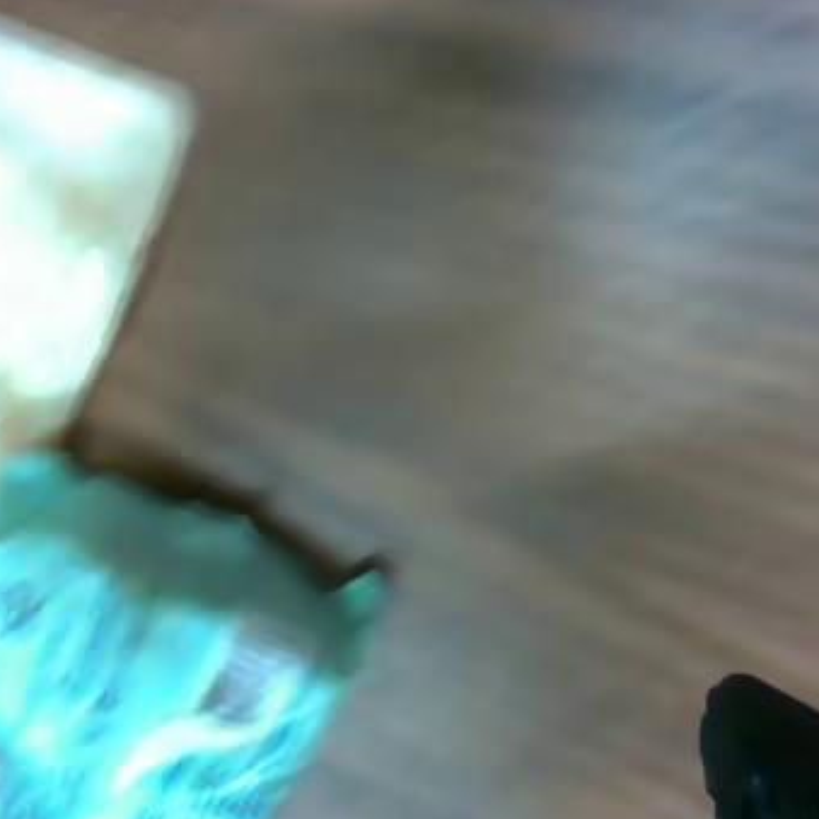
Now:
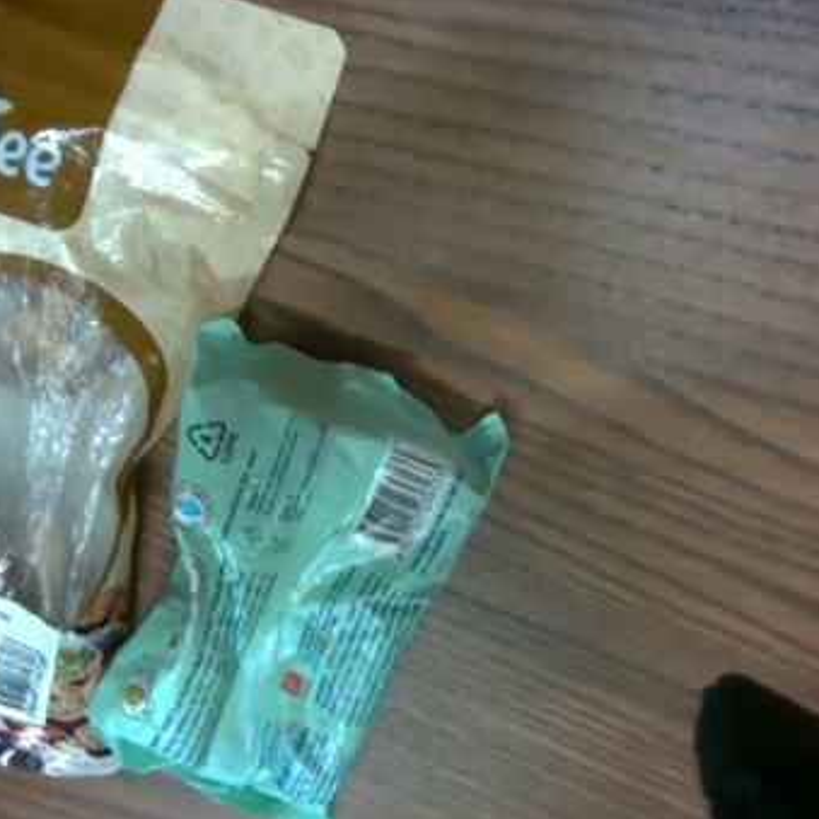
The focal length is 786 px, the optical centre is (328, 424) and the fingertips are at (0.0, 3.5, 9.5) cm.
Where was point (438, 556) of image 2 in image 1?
[295, 747]
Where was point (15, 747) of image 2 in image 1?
out of view
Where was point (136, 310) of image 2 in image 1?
out of view
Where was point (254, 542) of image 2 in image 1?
[62, 731]
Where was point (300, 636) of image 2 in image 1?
out of view
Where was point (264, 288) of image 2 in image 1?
[96, 405]
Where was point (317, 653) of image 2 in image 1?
out of view
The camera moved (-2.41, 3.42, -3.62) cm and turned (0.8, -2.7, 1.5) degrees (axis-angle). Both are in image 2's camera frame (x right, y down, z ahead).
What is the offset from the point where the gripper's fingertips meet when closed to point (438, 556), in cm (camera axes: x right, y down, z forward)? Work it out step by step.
Match in image 1: (295, 747)
Lens distortion: small
Without the rotation = (295, 747) rotated by (-0.8, 2.7, -1.5) degrees = (341, 760)
Disparity in y = 760 - 556 = 204 px
Pixels from centre = 760 - 424 = 336 px
Depth = (focal length * move down - pixels from centre * move ahead) / disparity = (786 * 3.42 - 336 * (-3.62)) / 204 = (2688.12 - (-1216.32)) / 204 = 3904.44 / 204 = 19.1 cm
Right of the camera = (x - centre x) * depth / focal length = (438 - 328) * 19.1 / 786 = 2.7 cm
Down from the camera = (y - centre y) * depth / focal length = (556 - 424) * 19.1 / 786 = 3.2 cm
Offset = (right, down, depth) - fingertips = (2.7, 3.2, 19.1) - (0.0, 3.5, 9.5) = (2.7, -0.3, 9.6) cm
Would the fingertips close on that exact spot? no
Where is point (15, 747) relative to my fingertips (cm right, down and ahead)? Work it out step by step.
Match in image 1: out of view, so can't triangulate
Depth by eye: about 23.9 cm
Right of the camera = (x - centre x) * depth / focal length = (15 - 328) * 23.9 / 786 = -9.5 cm
Down from the camera = (y - centre y) * depth / focal length = (747 - 424) * 23.9 / 786 = 9.8 cm
Offset = (right, down, depth) - fingertips = (-9.5, 9.8, 23.9) - (0.0, 3.5, 9.5) = (-9.5, 6.3, 14.4) cm
Would the fingertips close on that exact spot? no
